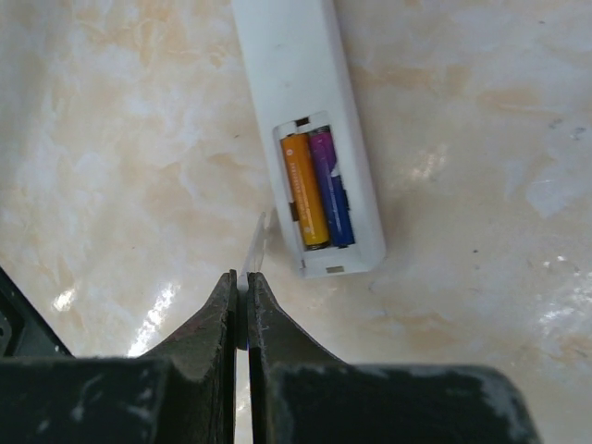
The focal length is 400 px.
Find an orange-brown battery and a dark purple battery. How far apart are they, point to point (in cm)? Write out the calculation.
Orange-brown battery: at (294, 143), depth ≈ 15.4 cm
Dark purple battery: at (322, 143), depth ≈ 14.9 cm
Offset across the image ≈ 1.0 cm
Depth offset = 15.4 - 14.9 = 0.5 cm
Straight-line distance = √(offset across the image² + depth offset²) = √(1.0² + 0.5²) = 1.1 cm
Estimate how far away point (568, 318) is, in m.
0.14
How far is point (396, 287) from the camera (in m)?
0.16
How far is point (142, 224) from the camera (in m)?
0.22
